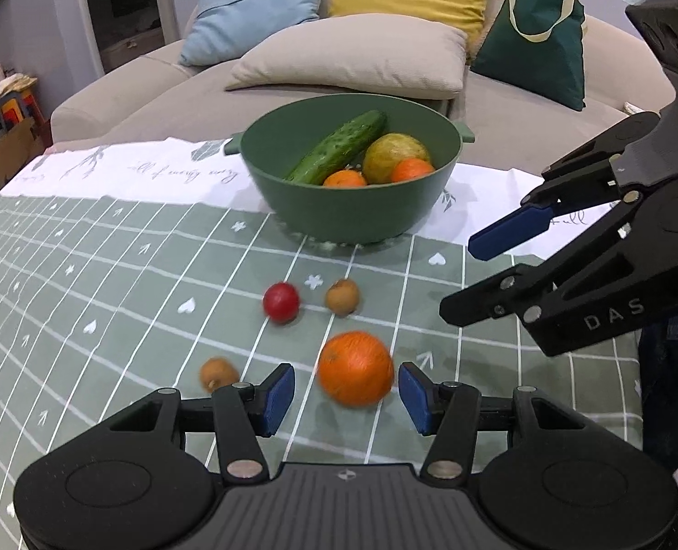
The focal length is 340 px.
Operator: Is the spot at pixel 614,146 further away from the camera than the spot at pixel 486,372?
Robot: no
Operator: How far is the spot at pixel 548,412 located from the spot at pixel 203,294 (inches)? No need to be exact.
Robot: 10 inches
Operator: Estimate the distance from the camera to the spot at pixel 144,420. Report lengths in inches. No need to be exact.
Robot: 3 inches
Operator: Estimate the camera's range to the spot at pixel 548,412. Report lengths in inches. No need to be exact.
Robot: 3 inches
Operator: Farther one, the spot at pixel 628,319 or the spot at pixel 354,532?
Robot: the spot at pixel 628,319
